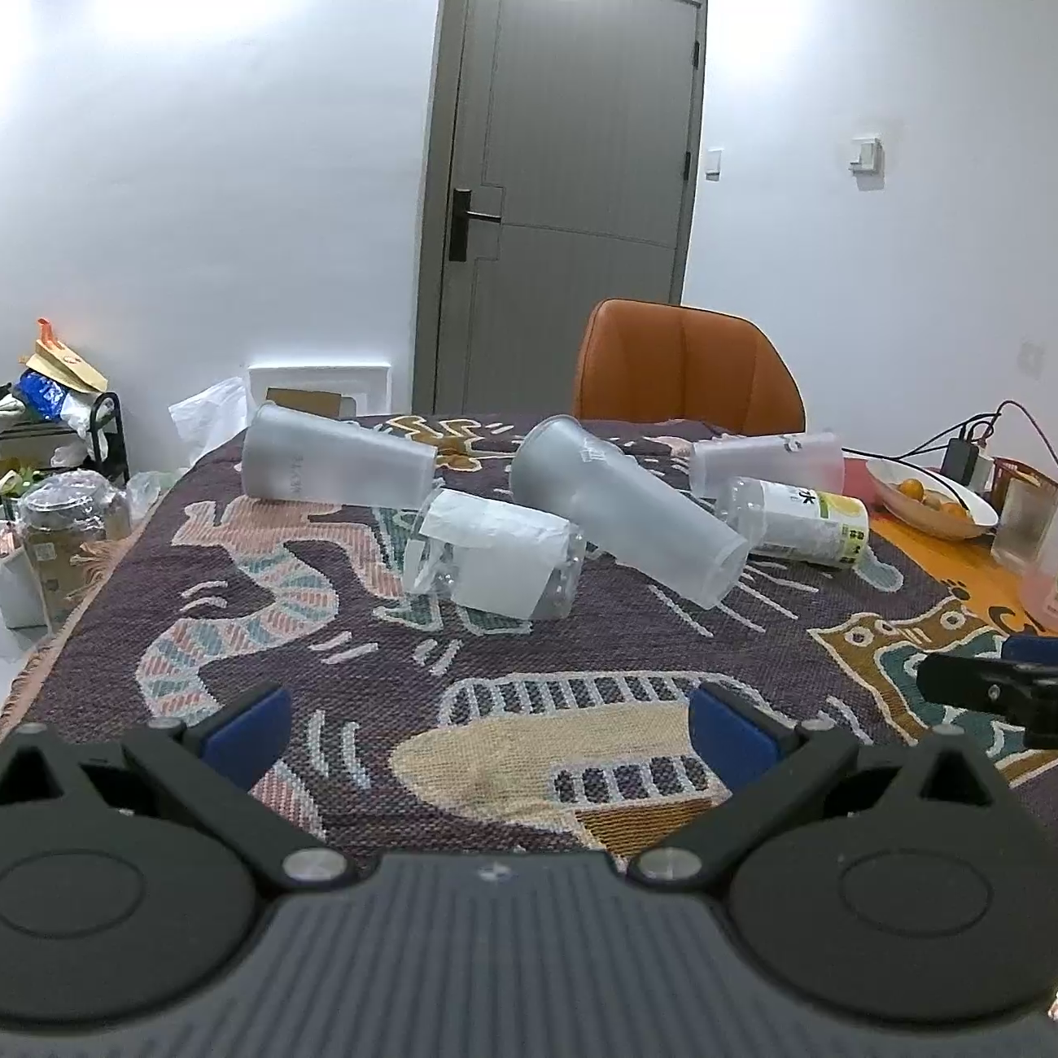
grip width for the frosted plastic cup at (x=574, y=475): 6.4 centimeters
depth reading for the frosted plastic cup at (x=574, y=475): 43.9 centimeters
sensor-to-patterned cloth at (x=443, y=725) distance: 28.6 centimeters
